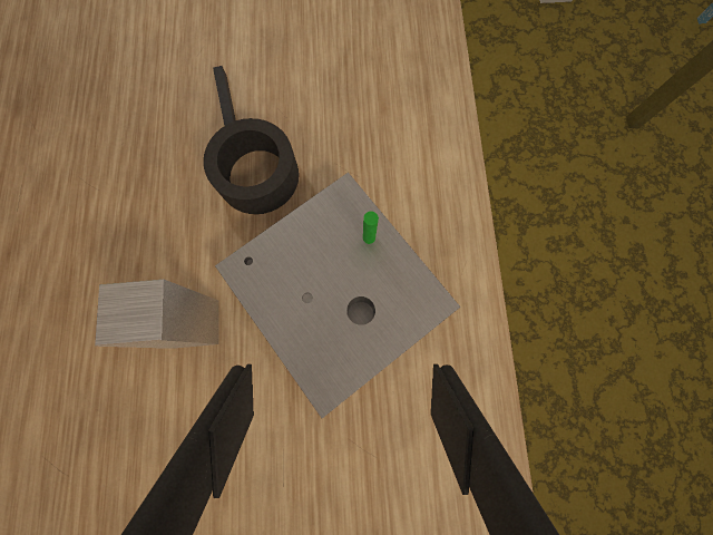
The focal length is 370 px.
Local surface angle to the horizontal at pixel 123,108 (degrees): 0°
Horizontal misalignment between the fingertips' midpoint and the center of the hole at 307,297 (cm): 8.8 cm
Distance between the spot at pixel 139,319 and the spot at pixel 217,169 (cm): 20.9 cm
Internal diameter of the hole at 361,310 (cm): 3.1 cm
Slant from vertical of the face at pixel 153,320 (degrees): 90°
